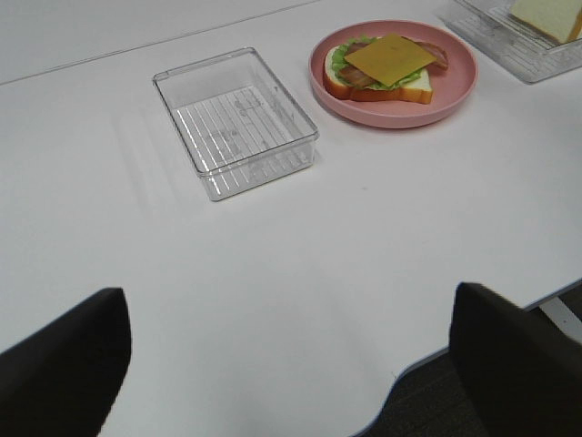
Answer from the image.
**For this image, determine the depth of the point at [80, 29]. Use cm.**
Around 71.8 cm

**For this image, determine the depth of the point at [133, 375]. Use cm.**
Around 35.8 cm

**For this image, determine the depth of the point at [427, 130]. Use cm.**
Around 53.1 cm

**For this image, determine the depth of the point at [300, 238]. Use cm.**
Around 43.8 cm

